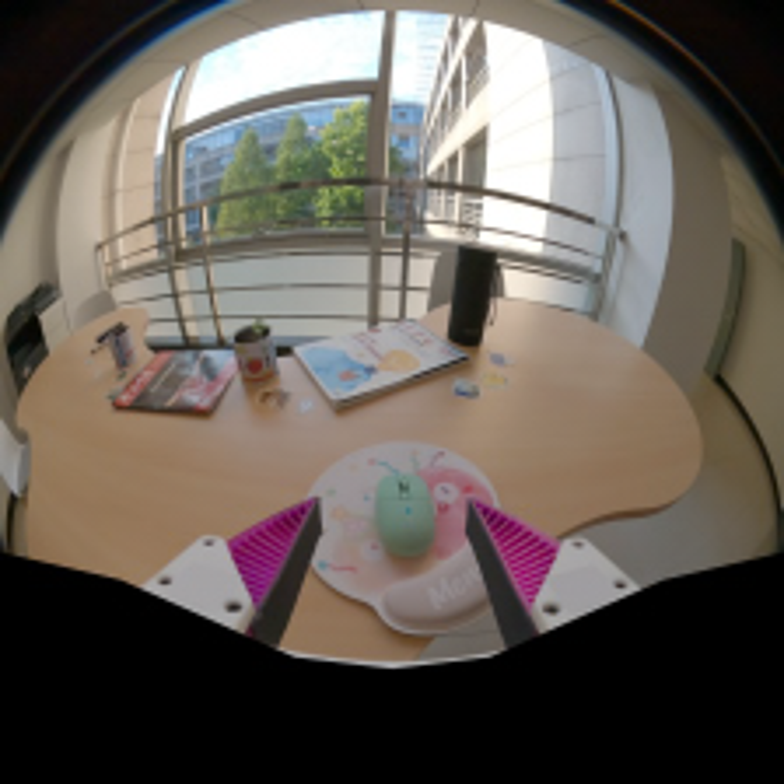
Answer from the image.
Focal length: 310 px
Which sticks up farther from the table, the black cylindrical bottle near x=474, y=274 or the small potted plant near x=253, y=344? The black cylindrical bottle
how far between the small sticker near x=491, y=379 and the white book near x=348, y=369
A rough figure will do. Approx. 259 millimeters
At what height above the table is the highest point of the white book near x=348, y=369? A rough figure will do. Approx. 15 millimeters
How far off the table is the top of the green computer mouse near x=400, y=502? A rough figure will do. Approx. 36 millimeters
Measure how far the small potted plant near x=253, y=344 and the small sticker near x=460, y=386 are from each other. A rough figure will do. Approx. 352 millimeters
